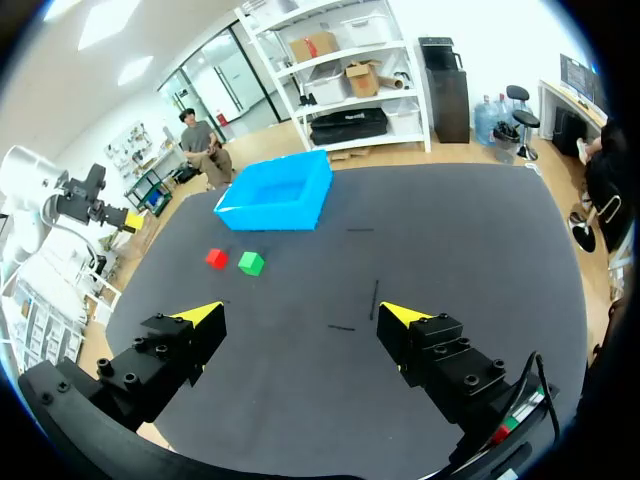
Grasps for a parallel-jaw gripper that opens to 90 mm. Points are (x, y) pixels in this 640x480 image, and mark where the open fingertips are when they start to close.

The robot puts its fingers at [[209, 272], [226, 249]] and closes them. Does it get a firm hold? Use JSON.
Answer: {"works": true}

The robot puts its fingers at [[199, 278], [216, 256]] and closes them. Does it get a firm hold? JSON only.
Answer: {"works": false, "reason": "finger_hits_object"}

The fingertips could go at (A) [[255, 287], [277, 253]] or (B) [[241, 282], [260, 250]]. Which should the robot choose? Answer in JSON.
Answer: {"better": "B", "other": "misses"}

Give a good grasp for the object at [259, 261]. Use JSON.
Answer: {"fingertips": [[243, 278], [264, 254]]}

